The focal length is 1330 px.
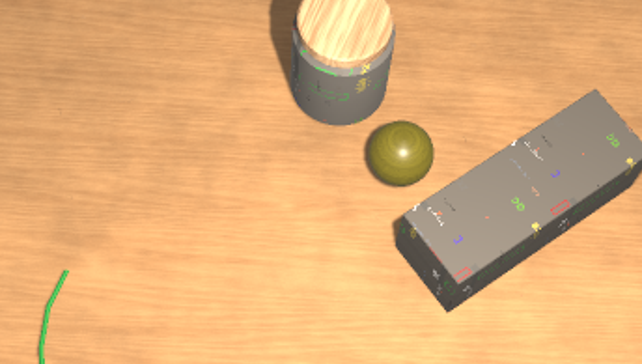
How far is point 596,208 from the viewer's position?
3.775 ft

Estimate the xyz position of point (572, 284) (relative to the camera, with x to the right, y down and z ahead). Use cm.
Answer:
(21.5, 8.8, 113.0)

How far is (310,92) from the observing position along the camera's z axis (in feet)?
3.748

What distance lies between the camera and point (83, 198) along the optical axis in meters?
1.145

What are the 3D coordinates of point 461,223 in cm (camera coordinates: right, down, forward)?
(11.4, 3.3, 107.4)

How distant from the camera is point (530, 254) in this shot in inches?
44.70

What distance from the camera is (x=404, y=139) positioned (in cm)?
111.8

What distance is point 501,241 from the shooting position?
1.069 meters

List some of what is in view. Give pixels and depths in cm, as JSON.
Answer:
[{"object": "jar", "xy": [342, 51], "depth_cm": 108.5}, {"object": "box", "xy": [519, 200], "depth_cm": 108.5}, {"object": "ball", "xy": [400, 154], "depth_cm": 111.6}]

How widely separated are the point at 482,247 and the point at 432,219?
0.153 feet

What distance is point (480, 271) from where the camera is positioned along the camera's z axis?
1064mm

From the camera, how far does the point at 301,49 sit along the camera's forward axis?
43.51 inches
